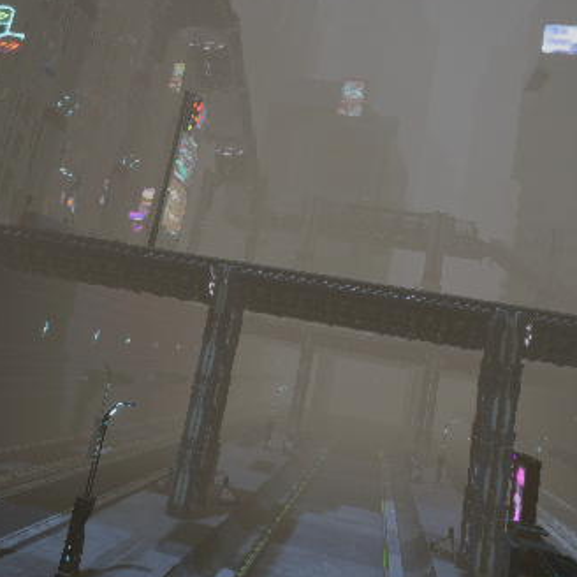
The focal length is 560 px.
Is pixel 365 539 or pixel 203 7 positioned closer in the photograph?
pixel 365 539

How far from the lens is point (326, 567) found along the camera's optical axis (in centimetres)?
2731

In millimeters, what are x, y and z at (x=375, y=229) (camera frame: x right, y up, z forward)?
(11741, 8124, 74934)

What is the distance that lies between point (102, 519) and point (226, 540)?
5806 millimetres

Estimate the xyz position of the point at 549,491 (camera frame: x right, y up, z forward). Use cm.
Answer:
(2645, -2033, 5767)

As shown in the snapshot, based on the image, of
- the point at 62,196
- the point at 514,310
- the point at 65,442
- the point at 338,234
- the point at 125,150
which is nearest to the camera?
the point at 514,310

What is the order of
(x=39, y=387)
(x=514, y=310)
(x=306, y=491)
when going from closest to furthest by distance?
(x=514, y=310)
(x=39, y=387)
(x=306, y=491)

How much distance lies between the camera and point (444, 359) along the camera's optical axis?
59.3m

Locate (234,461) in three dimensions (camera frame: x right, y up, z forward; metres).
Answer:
(-3.95, -12.76, 42.89)

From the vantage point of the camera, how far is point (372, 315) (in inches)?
1043

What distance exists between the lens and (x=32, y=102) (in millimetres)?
45281

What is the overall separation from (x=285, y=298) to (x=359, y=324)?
3755mm

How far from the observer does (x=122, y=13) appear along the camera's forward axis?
61005 mm

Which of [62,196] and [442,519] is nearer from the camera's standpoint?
[442,519]

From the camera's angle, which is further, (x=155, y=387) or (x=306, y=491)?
(x=155, y=387)

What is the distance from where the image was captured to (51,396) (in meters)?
38.0

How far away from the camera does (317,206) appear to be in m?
74.8

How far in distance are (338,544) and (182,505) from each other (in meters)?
9.57

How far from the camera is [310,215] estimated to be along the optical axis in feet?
245

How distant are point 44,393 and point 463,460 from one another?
52.8 metres

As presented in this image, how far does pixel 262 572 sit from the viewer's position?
25202mm

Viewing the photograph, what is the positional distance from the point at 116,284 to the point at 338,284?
1143 centimetres

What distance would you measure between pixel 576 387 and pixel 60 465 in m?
45.2
